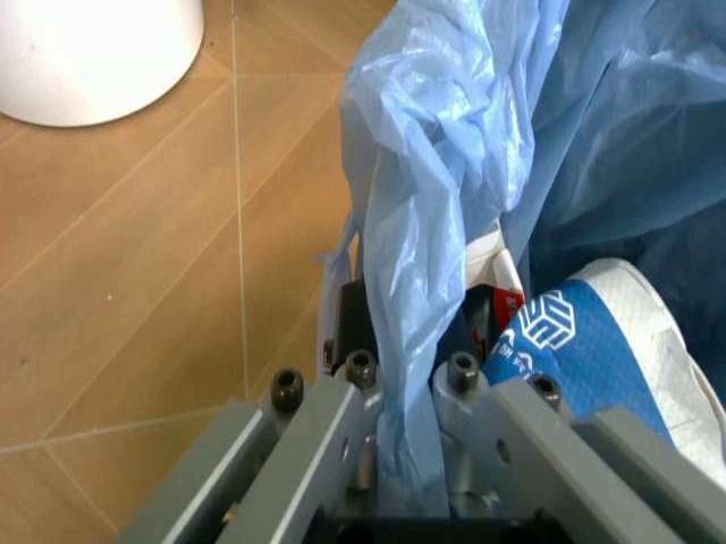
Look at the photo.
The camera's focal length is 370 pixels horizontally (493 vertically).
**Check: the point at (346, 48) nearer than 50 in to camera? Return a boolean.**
True

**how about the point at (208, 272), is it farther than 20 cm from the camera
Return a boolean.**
True

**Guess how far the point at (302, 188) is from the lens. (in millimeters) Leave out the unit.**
544

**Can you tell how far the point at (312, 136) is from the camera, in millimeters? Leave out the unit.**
582

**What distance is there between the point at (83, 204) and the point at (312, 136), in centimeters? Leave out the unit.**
32.3

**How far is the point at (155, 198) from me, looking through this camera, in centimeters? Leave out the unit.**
50.2

